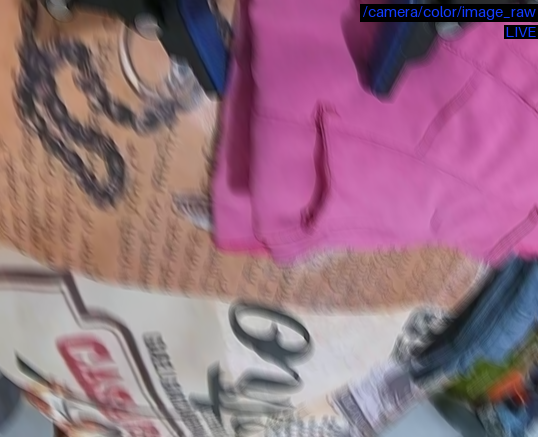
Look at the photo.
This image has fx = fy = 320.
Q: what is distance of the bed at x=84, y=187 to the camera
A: 13.0 centimetres
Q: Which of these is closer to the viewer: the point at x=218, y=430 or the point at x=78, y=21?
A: The point at x=78, y=21
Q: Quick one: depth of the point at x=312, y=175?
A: 12.4 centimetres
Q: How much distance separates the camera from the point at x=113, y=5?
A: 6.0 centimetres
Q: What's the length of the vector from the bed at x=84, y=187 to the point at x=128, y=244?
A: 3.7 centimetres
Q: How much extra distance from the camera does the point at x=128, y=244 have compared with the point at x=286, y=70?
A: 5.0 centimetres
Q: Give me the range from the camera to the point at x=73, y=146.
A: 11.8 centimetres
